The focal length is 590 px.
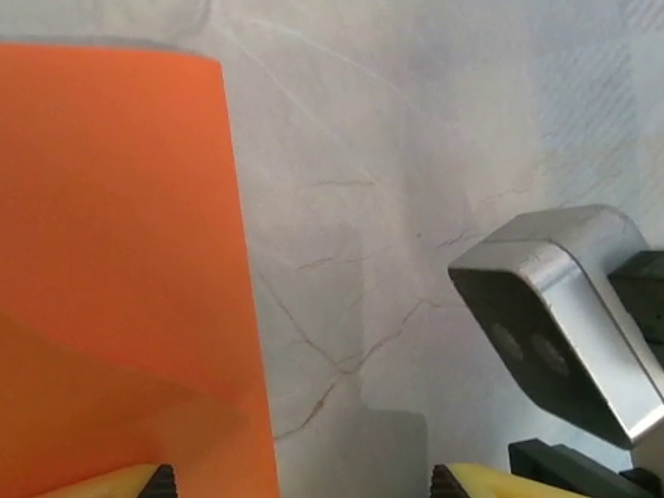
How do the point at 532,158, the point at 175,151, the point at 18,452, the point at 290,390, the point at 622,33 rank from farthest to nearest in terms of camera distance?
the point at 622,33 > the point at 532,158 > the point at 290,390 > the point at 175,151 > the point at 18,452

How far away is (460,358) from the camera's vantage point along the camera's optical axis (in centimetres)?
17.6

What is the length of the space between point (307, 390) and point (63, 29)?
0.083 meters

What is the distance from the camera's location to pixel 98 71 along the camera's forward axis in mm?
91

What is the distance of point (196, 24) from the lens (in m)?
0.107

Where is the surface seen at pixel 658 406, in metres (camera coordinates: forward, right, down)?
(0.106, 0.057, 0.028)

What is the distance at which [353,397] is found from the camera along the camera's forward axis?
0.138 metres

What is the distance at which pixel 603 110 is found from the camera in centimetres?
27.0

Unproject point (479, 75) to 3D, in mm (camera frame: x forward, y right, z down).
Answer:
(185, 45, -53)

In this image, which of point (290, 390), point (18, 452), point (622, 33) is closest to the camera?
point (18, 452)

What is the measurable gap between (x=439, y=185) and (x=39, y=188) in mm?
111

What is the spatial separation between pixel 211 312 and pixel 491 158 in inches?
4.67

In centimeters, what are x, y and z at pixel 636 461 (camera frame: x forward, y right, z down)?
(14.3, 7.3, 5.1)

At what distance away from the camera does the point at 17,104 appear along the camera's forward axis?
0.081 metres

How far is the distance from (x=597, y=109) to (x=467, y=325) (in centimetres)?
14.0

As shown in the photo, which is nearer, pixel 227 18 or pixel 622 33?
pixel 227 18

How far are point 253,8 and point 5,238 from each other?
6.6 cm

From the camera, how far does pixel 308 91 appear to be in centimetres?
12.8

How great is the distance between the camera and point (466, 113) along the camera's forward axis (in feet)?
0.587

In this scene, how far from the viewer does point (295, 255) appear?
125mm

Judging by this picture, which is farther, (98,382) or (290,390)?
(290,390)

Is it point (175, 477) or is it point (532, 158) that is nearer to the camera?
point (175, 477)

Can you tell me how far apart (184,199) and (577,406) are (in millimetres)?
86
